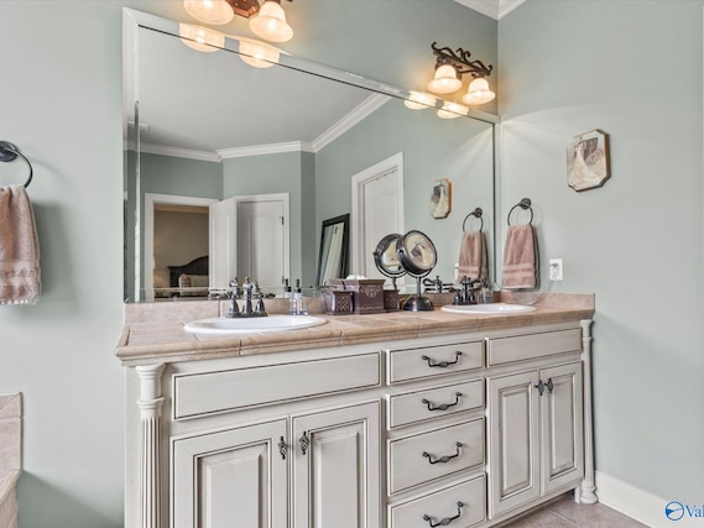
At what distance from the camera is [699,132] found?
1.54 meters

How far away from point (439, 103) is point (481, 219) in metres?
0.70

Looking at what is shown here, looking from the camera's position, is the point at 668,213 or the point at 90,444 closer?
the point at 90,444

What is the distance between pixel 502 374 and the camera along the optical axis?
153 centimetres

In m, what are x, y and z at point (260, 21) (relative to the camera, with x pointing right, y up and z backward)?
(-0.38, 1.00, -1.59)

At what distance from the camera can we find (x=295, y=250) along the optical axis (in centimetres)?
175

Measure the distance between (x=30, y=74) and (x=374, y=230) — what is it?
1452mm

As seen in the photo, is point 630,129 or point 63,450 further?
point 630,129

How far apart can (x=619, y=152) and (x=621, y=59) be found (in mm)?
428

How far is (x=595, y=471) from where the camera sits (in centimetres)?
187

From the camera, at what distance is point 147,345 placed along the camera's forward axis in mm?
925

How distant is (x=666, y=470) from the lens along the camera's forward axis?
64.6 inches

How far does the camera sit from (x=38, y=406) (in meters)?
1.27

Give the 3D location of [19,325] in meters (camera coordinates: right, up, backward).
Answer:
(-1.10, -0.20, -1.25)

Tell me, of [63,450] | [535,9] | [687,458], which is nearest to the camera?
[63,450]

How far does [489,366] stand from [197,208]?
131 centimetres

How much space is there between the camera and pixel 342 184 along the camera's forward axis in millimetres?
1882

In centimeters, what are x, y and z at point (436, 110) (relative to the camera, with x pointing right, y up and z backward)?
(47, 85, -216)

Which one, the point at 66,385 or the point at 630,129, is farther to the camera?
the point at 630,129

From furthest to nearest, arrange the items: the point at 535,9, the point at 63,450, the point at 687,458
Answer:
the point at 535,9 > the point at 687,458 > the point at 63,450

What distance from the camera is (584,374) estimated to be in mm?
1833

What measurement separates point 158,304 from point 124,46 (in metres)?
0.95

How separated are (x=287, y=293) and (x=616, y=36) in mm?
1923
